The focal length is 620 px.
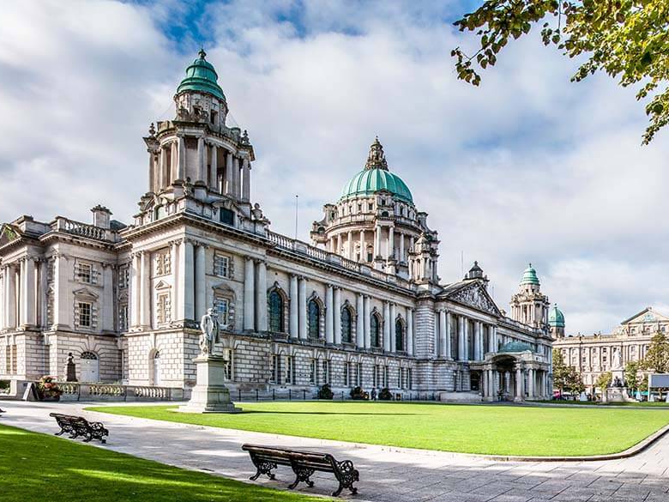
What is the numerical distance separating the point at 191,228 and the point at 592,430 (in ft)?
105

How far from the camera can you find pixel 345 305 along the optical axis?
68.5 metres

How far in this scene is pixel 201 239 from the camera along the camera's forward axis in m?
47.8

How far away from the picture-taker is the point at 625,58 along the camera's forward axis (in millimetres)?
11270

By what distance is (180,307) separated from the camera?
45829 millimetres

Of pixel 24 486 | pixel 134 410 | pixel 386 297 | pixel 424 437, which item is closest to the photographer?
pixel 24 486

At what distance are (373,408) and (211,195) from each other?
23128 millimetres

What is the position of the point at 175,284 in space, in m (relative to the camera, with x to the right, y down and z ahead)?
(-12.05, 2.53, 46.63)

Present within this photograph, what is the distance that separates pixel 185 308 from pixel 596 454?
113 ft

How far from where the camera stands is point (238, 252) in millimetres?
51352

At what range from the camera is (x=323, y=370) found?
62584 mm

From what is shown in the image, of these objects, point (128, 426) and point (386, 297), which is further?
point (386, 297)

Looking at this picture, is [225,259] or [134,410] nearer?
[134,410]

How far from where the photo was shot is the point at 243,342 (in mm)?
50048

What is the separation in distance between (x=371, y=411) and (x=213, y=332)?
416 inches

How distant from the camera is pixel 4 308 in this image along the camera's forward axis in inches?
2164

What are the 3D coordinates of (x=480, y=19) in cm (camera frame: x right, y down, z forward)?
(205, -325, 871)

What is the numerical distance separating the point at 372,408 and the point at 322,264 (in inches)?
988

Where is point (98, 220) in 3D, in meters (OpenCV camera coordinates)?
(-20.96, -2.66, 54.53)

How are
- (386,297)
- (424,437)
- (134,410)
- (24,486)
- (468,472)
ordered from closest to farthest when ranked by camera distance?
(24,486), (468,472), (424,437), (134,410), (386,297)

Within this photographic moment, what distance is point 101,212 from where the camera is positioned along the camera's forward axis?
54564 mm

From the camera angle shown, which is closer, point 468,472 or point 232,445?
point 468,472

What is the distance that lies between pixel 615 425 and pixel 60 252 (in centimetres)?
4183
